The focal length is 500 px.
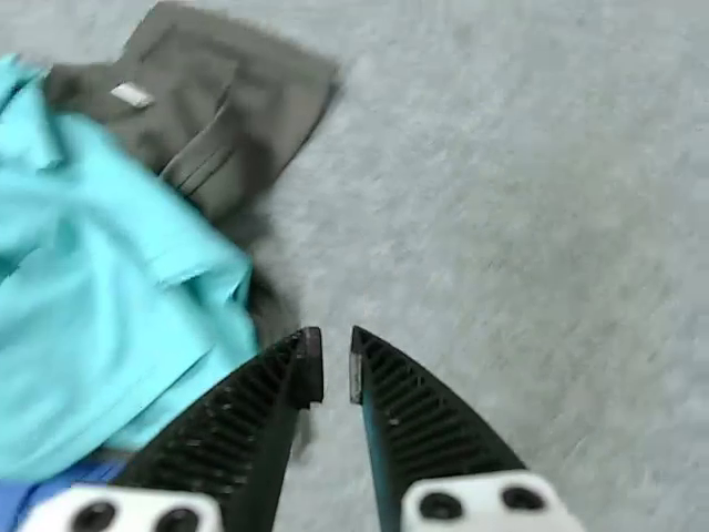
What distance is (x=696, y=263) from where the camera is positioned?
1.002ft

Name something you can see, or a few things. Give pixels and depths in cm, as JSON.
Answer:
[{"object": "dark olive shirt", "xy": [212, 100], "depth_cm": 30.2}, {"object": "blue shirt", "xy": [44, 488], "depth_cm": 25.0}, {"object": "crumpled turquoise shirt", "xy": [101, 300], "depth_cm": 25.9}]

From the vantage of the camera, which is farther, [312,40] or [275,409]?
[312,40]

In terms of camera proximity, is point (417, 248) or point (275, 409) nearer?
point (275, 409)

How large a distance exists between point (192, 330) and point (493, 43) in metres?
0.246

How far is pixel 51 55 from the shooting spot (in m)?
0.309

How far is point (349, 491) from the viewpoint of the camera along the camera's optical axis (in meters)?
0.284

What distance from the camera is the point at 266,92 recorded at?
303mm

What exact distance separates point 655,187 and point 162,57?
30.9 cm

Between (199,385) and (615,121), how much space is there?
287mm

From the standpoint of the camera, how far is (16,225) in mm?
256

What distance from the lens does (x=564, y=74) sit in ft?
1.025

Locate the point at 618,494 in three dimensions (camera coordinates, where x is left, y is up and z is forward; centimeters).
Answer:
(-16.0, -13.6, 29.1)

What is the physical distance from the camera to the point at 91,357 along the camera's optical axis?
0.835 ft

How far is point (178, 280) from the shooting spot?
0.257m

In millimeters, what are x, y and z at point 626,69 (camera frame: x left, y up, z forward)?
(-176, 118, 313)

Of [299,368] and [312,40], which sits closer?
[299,368]

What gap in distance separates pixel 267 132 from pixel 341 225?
0.071 meters
